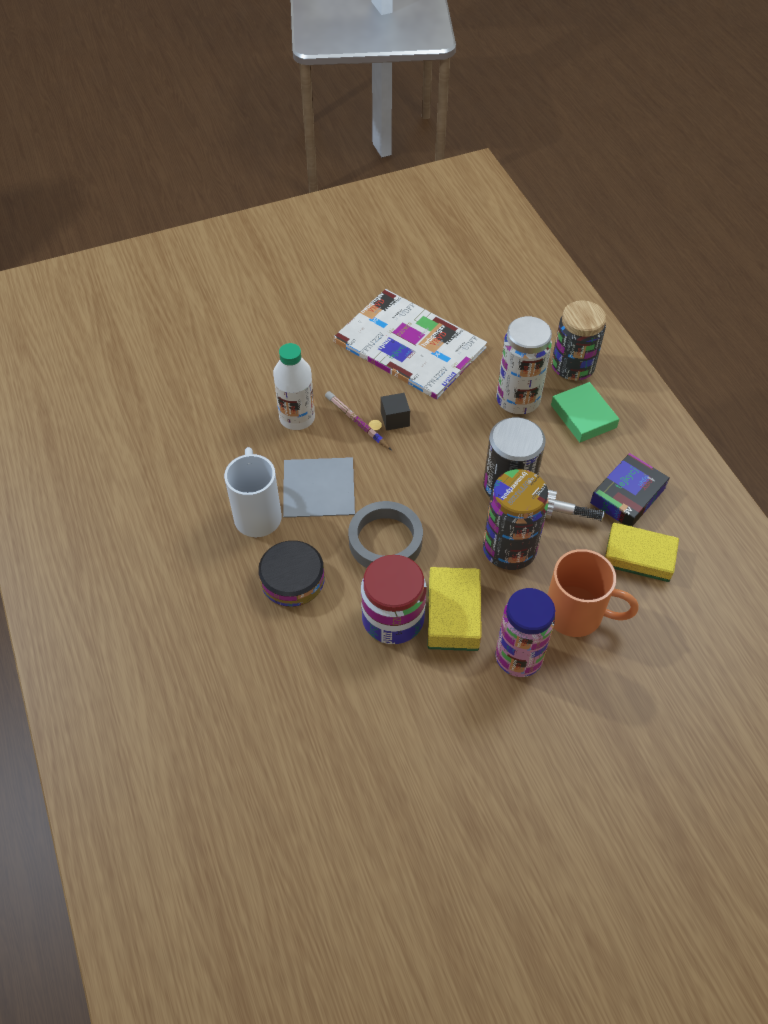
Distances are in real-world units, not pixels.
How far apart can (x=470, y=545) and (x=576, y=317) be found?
377 millimetres

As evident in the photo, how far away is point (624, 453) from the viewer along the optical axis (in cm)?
142.9

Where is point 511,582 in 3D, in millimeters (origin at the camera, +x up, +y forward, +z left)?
(-93, 1306, -169)

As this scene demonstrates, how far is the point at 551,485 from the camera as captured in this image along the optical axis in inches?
54.96

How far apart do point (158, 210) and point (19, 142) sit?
592 mm

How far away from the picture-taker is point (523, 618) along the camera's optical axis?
3.712 ft

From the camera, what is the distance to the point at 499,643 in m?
1.201

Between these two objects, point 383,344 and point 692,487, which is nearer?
point 692,487

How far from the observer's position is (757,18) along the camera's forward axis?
3577 mm

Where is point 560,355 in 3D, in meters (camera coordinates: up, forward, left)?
(0.234, 1.478, -0.264)

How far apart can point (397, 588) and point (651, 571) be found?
353 millimetres

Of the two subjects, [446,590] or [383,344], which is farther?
[383,344]

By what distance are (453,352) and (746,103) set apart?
234.7 cm

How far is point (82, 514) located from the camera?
1.367 metres

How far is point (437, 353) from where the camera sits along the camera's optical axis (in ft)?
5.005

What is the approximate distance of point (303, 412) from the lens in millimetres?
1425

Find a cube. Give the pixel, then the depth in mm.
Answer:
(395, 411), 1427 mm

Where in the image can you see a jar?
[579, 340]

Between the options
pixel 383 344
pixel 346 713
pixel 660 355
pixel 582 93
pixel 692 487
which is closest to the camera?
pixel 346 713
